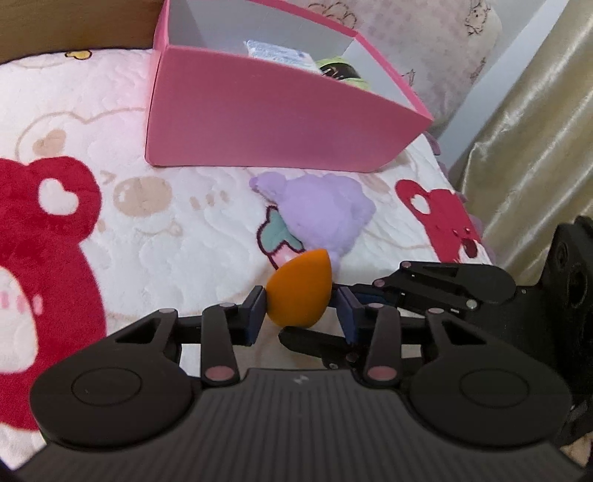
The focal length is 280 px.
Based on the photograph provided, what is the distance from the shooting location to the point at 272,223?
237 millimetres

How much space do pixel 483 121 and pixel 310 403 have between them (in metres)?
1.016

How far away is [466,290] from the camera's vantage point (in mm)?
139

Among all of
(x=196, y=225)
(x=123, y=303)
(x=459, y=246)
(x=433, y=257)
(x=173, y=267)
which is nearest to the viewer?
(x=123, y=303)

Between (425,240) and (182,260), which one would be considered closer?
(182,260)

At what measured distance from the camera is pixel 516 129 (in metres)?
0.521

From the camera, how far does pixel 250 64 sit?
0.150 metres

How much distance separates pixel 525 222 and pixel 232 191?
2.613ft

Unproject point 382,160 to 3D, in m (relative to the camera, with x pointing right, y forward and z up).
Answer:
(0.105, 0.330, 0.088)

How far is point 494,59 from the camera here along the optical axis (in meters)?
0.626

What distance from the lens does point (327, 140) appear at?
0.257 meters

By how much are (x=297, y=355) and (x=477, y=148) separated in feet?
2.314

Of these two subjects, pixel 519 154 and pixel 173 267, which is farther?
pixel 519 154

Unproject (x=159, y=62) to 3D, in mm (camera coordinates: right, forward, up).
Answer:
(-82, 124, 98)

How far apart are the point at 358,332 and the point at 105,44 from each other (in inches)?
15.80

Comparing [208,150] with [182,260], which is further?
[208,150]

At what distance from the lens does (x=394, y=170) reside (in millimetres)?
381

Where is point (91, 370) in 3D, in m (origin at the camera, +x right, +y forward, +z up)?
(-0.055, 0.050, -0.037)

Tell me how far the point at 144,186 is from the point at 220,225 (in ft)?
0.234

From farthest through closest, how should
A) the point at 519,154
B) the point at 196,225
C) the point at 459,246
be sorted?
the point at 519,154 → the point at 459,246 → the point at 196,225

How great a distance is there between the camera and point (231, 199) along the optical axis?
0.229 meters

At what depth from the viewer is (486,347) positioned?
2.39 inches

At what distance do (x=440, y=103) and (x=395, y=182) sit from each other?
1.094 feet
